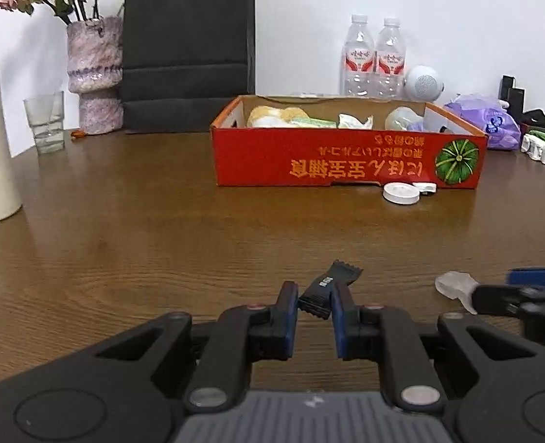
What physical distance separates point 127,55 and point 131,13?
0.272 ft

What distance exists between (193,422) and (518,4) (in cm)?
93.4

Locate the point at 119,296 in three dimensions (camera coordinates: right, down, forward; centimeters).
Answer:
(-11.3, 5.5, 24.7)

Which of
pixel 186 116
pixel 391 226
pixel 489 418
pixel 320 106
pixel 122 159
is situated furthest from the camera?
pixel 186 116

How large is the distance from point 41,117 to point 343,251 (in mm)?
592

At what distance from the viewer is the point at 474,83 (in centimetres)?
68.2

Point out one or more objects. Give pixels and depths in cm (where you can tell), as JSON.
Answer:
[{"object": "red box", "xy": [347, 163], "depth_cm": 39.4}, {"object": "dark packet", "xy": [325, 294]}]

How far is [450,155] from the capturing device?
1.251 ft

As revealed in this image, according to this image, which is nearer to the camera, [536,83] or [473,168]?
[473,168]

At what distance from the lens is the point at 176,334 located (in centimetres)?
8.6

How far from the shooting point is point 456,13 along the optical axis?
0.613 metres

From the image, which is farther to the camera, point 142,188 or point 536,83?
point 536,83

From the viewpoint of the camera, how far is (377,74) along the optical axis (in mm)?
650

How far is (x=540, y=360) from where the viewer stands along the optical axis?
0.058 m

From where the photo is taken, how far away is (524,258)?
267mm

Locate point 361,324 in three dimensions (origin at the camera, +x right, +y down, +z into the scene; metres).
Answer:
(0.025, 0.030, 0.099)

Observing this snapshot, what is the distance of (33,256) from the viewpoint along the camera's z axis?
0.289 meters

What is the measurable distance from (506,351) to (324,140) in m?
0.334
